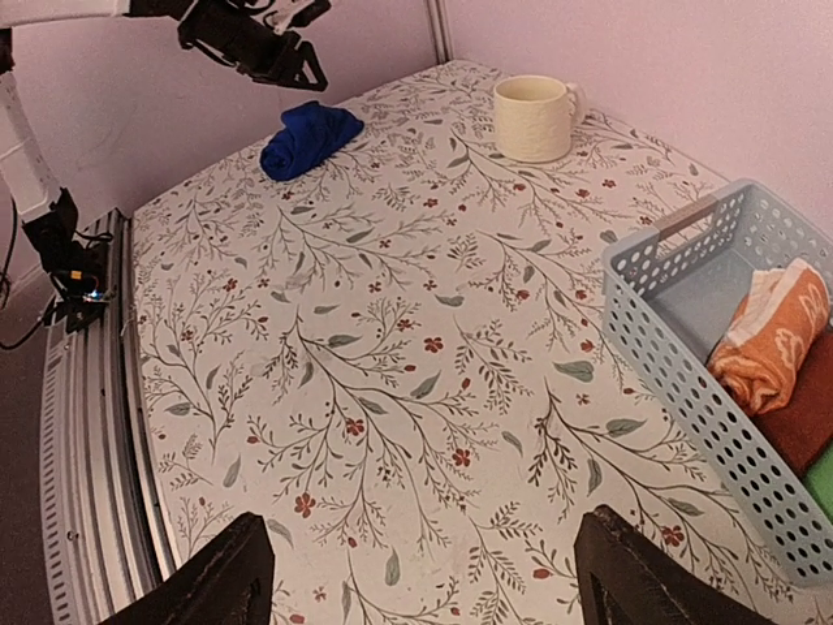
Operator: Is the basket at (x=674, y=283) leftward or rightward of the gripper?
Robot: right
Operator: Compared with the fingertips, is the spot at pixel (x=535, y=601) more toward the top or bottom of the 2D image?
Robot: bottom
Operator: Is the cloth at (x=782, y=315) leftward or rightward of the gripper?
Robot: right
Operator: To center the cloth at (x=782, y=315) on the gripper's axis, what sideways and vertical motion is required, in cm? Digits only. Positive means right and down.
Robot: (25.9, 2.0)
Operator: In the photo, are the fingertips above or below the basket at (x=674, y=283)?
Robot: below
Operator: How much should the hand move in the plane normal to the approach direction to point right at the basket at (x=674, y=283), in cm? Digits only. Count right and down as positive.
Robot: (23.5, 4.4)
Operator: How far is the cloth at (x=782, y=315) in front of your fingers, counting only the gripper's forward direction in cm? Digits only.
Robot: 15.4
